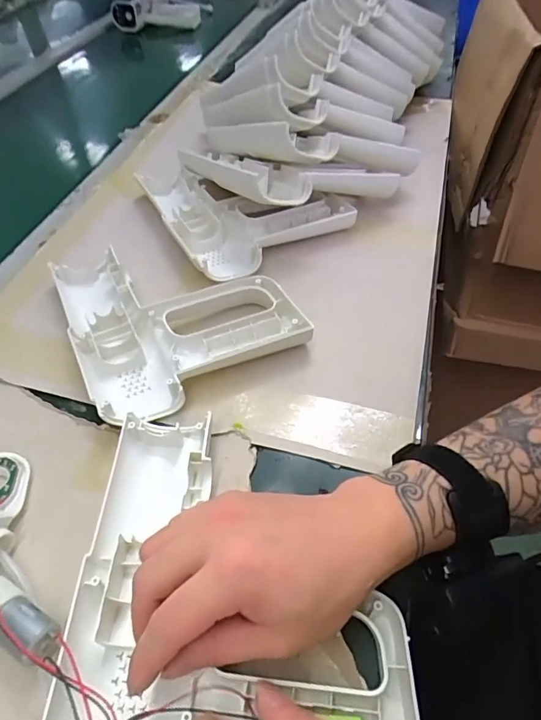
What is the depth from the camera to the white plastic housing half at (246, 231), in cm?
52.9
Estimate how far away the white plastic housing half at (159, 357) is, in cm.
42.4
